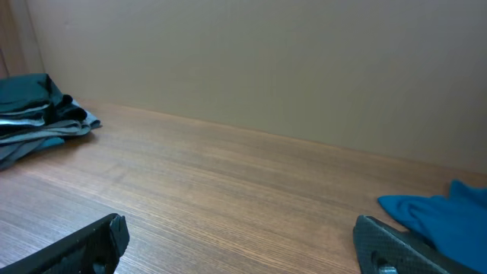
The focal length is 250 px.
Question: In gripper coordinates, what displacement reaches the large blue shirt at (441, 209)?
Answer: Right by 299 mm, down by 181 mm, forward by 218 mm

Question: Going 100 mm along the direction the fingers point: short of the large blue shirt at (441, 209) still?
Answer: Yes

